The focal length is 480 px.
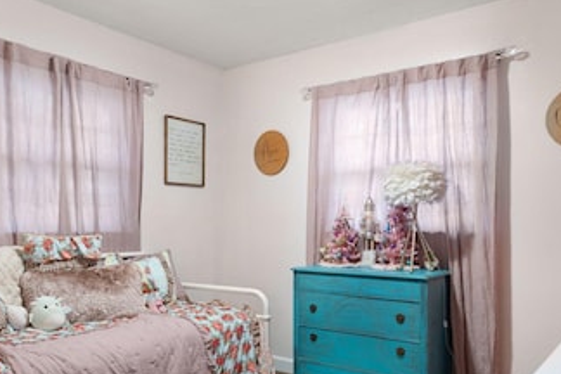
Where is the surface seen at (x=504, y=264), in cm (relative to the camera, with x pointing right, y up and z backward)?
(130, -45, -277)

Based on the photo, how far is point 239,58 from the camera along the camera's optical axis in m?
3.86

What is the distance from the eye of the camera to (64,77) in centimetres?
294

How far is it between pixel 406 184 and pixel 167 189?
1735mm

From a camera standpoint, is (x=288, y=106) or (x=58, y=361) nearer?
(x=58, y=361)

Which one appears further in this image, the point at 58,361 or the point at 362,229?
the point at 362,229

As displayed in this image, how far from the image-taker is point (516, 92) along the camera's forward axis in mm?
2818

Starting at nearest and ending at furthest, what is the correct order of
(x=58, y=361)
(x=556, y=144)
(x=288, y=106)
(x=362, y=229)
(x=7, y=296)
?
(x=58, y=361) < (x=7, y=296) < (x=556, y=144) < (x=362, y=229) < (x=288, y=106)

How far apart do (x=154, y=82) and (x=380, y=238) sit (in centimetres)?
194

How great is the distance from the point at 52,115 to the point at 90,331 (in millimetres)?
1425

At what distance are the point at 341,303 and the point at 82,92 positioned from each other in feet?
6.76

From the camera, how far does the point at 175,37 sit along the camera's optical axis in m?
3.42

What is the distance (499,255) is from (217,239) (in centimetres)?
218

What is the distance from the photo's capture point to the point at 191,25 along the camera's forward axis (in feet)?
10.6

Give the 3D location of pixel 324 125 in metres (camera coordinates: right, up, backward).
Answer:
(0.31, 0.43, -3.50)

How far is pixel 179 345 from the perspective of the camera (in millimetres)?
2122

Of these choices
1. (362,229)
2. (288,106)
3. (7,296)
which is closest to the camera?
(7,296)

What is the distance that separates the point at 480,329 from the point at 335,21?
2095 mm

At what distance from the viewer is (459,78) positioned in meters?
2.97

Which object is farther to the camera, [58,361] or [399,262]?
[399,262]

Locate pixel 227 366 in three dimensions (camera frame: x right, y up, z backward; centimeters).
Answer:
(-27, -91, -235)

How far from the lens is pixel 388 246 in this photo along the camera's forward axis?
2981 millimetres

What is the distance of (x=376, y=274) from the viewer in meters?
2.77
